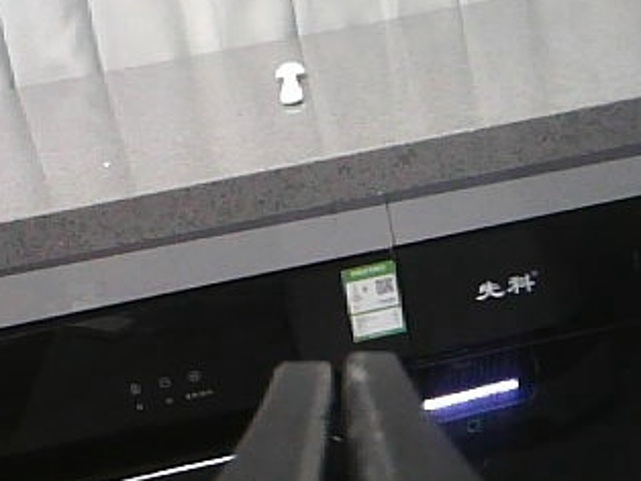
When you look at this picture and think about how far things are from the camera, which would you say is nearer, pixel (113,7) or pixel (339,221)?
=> pixel (339,221)
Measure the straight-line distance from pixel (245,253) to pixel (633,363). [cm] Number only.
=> 34.8
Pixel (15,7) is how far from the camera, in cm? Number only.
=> 133.0
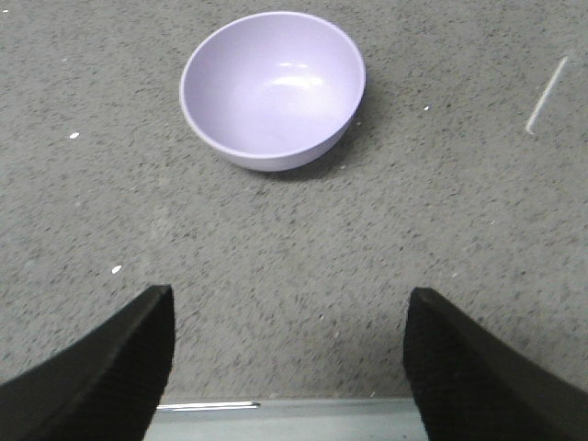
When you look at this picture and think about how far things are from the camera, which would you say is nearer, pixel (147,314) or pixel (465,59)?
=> pixel (147,314)
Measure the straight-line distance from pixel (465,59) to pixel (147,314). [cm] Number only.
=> 37.6
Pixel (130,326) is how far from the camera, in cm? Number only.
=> 9.2
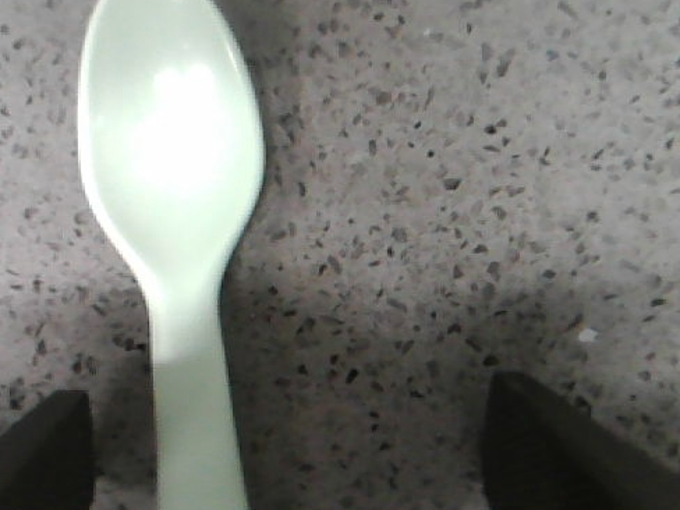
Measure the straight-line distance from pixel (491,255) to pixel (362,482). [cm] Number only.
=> 4.9
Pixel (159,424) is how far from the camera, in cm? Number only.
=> 12.2
